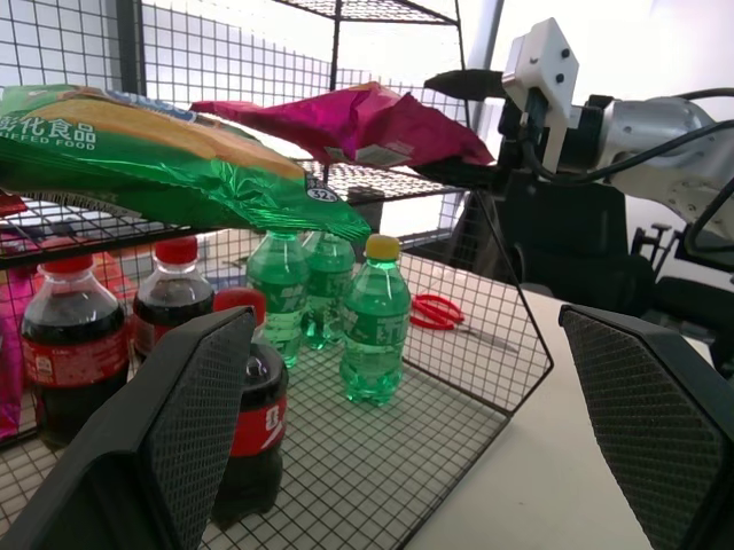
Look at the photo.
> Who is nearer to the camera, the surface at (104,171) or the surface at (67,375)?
The nearer one is the surface at (104,171).
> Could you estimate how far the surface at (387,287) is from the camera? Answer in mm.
I'd estimate 387 millimeters.
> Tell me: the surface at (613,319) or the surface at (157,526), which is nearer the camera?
The surface at (157,526), it seems.
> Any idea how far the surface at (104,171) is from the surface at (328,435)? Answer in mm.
I get 291 millimeters.
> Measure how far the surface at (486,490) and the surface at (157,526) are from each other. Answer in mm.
About 336 millimeters, straight-line.
